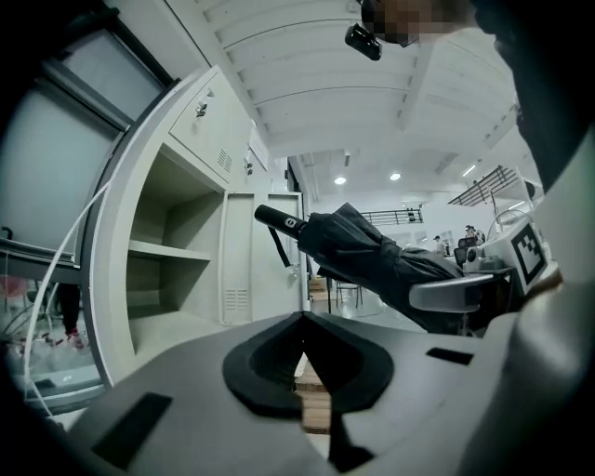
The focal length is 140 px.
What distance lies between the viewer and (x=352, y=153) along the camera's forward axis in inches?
153.94

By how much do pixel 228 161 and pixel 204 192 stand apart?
0.483 ft

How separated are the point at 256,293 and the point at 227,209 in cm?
27.7

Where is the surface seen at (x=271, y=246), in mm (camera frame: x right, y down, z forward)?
(-83, 23, 415)

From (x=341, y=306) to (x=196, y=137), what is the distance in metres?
3.096

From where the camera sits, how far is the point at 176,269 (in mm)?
428

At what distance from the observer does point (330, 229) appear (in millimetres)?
137

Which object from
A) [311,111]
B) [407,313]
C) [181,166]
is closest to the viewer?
[407,313]

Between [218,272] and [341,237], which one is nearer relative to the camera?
[341,237]

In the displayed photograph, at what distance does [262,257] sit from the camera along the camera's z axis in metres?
0.402

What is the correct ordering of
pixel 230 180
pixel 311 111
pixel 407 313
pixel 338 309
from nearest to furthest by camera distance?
pixel 407 313 < pixel 230 180 < pixel 311 111 < pixel 338 309

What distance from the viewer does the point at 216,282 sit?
0.388 metres

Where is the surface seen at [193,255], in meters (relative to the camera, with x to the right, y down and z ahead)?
(-0.292, 0.045, 0.337)

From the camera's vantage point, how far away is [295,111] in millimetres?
1334

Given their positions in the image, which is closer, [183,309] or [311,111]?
[183,309]

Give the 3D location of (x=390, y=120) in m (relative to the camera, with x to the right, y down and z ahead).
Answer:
(1.165, -1.522, 1.277)

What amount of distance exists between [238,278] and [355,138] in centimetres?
197.6

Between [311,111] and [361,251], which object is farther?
[311,111]

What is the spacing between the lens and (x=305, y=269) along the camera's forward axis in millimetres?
411

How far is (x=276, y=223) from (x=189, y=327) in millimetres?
403

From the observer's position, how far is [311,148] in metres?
1.618

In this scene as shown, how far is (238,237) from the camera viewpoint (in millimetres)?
409

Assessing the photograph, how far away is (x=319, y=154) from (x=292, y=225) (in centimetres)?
512.7
